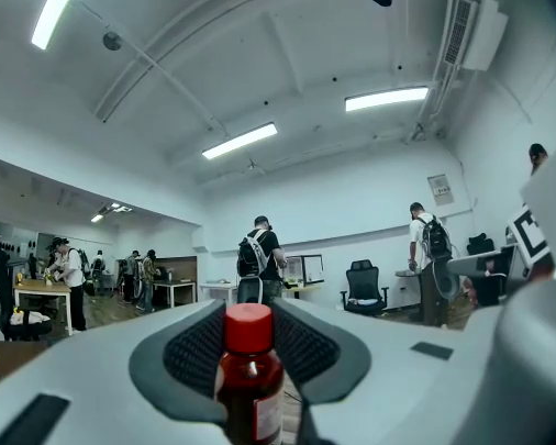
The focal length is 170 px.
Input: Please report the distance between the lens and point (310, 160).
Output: The depth is 3.41 m.
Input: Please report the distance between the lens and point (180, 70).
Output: The depth is 1.42 m.
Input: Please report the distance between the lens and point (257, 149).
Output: The depth is 3.12 m.
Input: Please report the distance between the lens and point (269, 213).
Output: The depth is 3.47 m.
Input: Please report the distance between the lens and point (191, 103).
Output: The depth is 1.95 m.
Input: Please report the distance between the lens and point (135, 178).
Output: The depth is 2.14 m.
